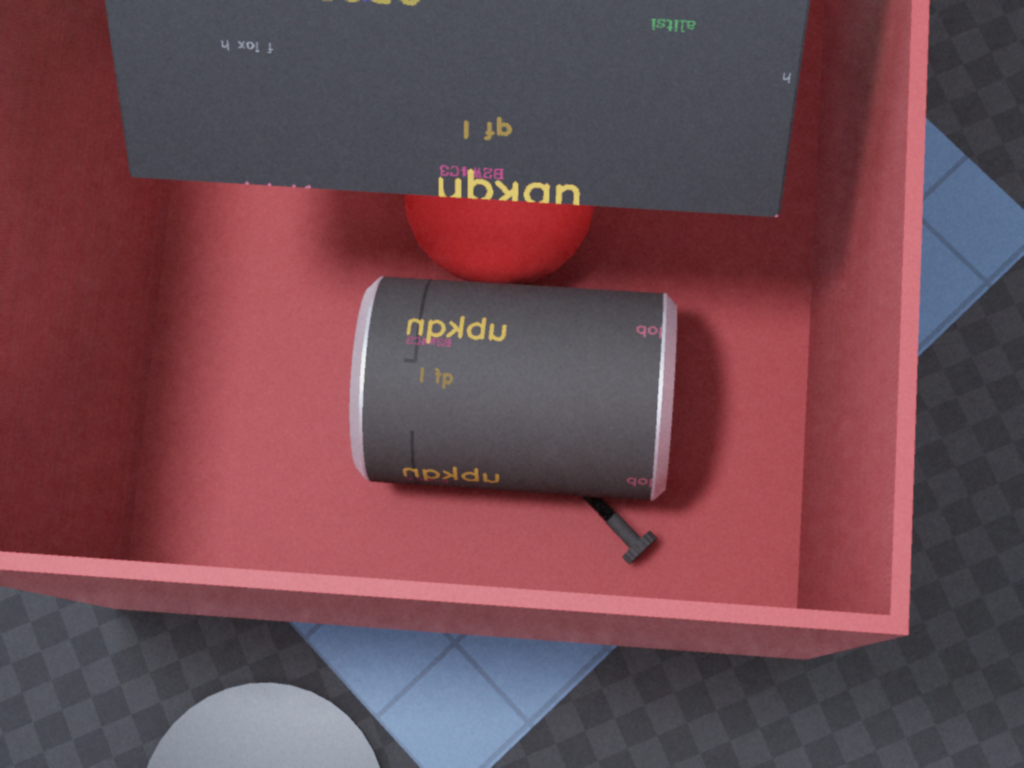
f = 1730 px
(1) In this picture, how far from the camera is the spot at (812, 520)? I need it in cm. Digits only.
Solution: 60.6
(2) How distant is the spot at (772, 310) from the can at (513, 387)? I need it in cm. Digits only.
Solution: 12.7
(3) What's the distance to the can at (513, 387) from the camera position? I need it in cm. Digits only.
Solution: 58.4
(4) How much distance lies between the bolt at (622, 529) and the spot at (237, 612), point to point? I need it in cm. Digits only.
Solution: 14.3
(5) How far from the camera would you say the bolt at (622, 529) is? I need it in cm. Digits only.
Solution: 63.7
